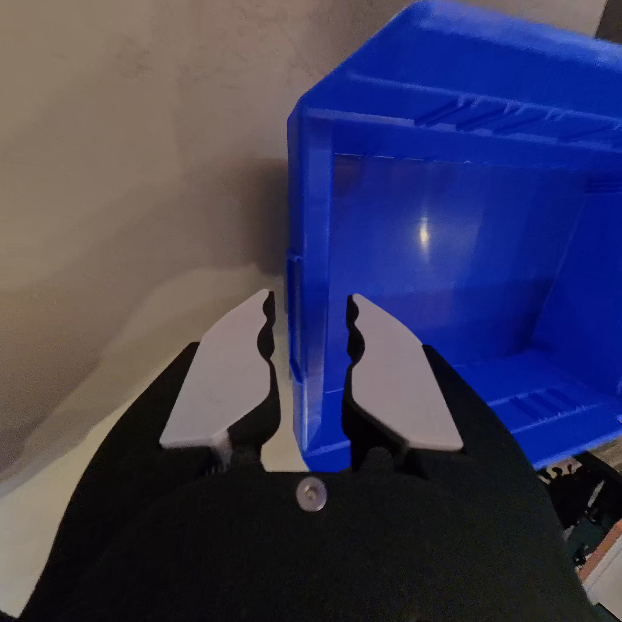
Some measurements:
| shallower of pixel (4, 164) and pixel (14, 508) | Pixel (4, 164). |
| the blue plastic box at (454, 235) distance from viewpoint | 0.211 meters. |
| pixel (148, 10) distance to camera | 0.115 meters. |
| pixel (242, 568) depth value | 0.041 meters. |
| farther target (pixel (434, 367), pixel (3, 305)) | Pixel (3, 305). |
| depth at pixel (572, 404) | 0.229 meters. |
